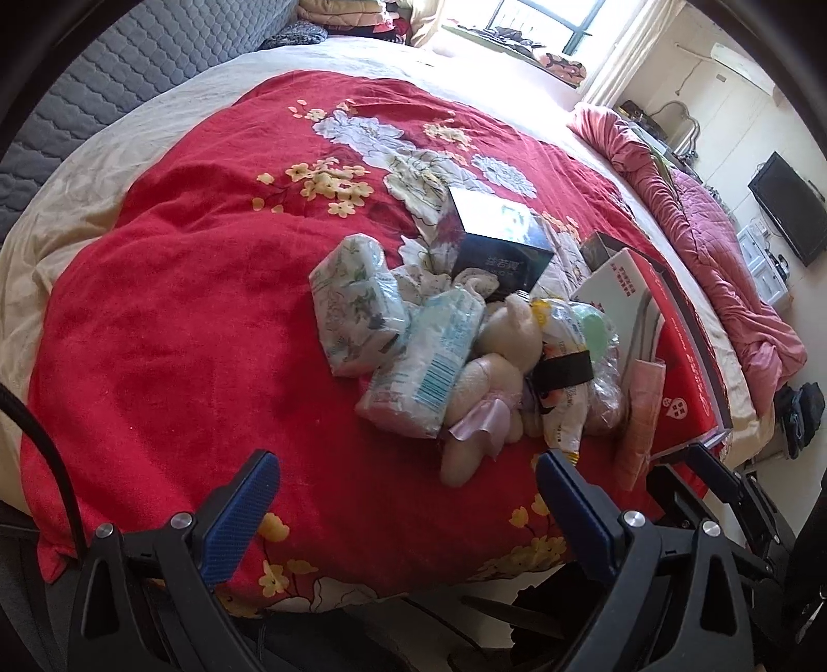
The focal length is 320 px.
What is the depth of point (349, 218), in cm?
25.5
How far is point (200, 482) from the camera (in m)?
0.130
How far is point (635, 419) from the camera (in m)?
0.187
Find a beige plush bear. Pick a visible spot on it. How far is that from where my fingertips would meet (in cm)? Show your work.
Where the fingertips would meet: pixel (410, 444), depth ≈ 13.1 cm
Beige plush bear: pixel (484, 418), depth ≈ 14.7 cm
Ahead = object depth − fingertip depth = 14.7 − 13.1 = 1.6 cm
Right of the fingertips ≈ 3.5 cm
Down from the fingertips ≈ -0.8 cm
Total distance = √(ahead² + right² + down²) = √(1.6² + 3.5² + (-0.8)²) = 3.9 cm
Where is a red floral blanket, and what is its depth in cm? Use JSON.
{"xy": [179, 357], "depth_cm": 15.1}
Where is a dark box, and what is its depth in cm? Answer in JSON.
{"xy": [486, 232], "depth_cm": 20.3}
